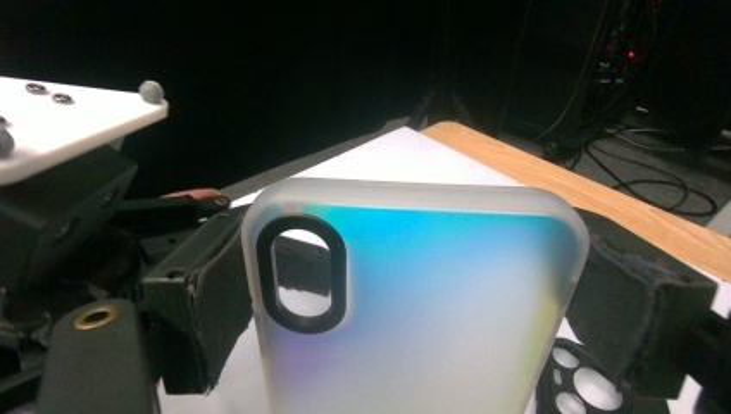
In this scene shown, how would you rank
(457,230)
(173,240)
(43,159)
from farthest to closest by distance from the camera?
(173,240)
(43,159)
(457,230)

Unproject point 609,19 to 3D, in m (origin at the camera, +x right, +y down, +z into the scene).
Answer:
(0.780, -0.593, 1.185)

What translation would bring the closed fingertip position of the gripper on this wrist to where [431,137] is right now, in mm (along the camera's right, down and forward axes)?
(95, -113, 468)

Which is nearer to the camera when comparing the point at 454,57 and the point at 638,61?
the point at 454,57

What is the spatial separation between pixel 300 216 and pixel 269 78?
1.177 metres

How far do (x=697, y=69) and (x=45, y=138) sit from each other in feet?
6.258

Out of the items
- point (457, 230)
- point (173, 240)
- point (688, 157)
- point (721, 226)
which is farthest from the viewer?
point (688, 157)

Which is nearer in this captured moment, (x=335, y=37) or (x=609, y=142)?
(x=335, y=37)

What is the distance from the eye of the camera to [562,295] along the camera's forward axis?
0.075 meters

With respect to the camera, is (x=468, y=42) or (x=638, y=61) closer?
(x=468, y=42)

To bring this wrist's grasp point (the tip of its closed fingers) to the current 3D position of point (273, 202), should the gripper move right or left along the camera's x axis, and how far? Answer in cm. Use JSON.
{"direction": "left", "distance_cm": 2.6}

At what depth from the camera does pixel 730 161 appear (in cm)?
152.7

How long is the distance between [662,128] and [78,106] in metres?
2.171

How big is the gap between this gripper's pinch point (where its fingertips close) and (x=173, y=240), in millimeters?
97

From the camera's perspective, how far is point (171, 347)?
0.220 feet

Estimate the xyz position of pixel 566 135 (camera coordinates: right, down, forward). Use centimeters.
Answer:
(80.8, -28.3, 149.4)

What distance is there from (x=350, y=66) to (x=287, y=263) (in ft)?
4.171

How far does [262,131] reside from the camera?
48.17 inches

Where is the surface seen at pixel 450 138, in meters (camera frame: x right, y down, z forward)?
(0.132, -0.103, 0.575)

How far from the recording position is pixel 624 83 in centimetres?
161.4

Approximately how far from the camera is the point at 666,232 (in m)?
0.397

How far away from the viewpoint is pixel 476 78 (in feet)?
4.789

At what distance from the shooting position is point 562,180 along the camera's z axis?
47.9 centimetres

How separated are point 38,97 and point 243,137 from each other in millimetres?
1128

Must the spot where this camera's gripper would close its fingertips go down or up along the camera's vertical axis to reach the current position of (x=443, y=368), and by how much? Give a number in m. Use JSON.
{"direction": "down", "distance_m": 0.030}

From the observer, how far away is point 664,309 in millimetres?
63

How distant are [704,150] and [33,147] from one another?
1793mm
